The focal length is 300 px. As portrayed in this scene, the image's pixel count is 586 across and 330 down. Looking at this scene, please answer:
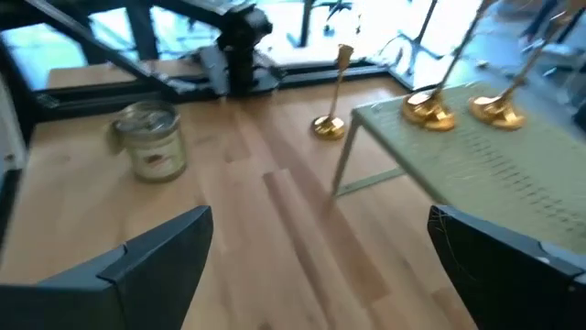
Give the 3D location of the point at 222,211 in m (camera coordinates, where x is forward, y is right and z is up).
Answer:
(0.411, -0.107, -0.065)

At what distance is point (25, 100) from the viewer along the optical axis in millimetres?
463

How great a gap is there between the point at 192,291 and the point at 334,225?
339 mm

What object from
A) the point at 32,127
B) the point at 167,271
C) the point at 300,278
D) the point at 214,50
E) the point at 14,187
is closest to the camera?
the point at 167,271

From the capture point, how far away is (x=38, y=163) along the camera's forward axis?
43.3cm

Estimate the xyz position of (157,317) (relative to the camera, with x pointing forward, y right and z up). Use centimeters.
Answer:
(7.1, -3.4, -3.7)

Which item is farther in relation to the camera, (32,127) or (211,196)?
(32,127)

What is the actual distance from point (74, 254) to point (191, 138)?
0.774 ft

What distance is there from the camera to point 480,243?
8.1cm

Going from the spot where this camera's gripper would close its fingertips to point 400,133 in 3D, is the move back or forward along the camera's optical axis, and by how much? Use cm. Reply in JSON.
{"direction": "forward", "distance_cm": 21.7}

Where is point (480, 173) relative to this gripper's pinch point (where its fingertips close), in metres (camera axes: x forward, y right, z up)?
(0.185, 0.171, 0.009)

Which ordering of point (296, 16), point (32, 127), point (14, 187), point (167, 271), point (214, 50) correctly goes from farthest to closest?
point (296, 16) > point (214, 50) > point (32, 127) > point (14, 187) > point (167, 271)

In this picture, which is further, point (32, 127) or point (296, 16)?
point (296, 16)

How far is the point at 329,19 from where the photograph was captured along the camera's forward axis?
3305mm

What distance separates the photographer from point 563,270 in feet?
0.200

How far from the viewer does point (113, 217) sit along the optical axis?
38.5 cm

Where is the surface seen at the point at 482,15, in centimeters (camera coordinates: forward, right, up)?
(27.8, 17.5, 14.2)

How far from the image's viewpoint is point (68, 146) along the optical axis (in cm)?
46.5

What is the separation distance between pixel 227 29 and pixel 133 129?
0.863 feet

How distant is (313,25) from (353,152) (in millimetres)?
3103

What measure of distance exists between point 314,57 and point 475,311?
2.439 feet

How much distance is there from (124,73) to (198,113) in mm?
210

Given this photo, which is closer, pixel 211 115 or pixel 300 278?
pixel 300 278

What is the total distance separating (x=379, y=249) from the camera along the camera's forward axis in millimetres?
396

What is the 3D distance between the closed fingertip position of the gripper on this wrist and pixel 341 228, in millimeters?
316

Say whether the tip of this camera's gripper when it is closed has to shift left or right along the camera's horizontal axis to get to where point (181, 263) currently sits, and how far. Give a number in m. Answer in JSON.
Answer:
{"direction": "left", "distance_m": 0.043}

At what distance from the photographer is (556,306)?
0.061 metres
